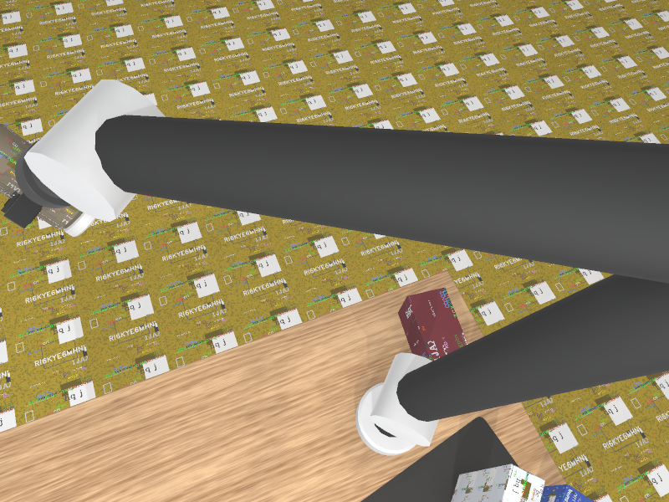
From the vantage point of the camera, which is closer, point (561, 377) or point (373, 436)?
point (561, 377)

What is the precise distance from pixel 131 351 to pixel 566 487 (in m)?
1.219

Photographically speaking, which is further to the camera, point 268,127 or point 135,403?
point 135,403

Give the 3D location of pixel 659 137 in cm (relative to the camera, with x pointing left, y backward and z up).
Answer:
(-135.4, -205.5, 47.2)

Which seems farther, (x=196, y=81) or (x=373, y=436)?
(x=196, y=81)

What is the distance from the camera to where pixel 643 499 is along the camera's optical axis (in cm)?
139.2

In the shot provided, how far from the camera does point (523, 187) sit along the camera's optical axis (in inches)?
8.44

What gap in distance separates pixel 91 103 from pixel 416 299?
52.8cm

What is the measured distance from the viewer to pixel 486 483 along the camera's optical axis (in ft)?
1.955

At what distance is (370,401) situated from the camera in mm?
718

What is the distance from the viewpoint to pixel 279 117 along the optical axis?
193.0 centimetres

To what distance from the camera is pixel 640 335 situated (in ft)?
0.827

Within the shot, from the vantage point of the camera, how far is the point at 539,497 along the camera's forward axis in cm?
53.3

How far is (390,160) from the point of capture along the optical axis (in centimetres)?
24.6

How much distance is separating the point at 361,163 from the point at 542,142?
86mm

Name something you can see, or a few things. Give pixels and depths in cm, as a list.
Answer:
- box (431, 324): 74.0 cm

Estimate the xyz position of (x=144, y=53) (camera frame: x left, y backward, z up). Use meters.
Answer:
(0.783, -2.028, 0.814)

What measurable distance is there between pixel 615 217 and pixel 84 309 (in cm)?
158.9
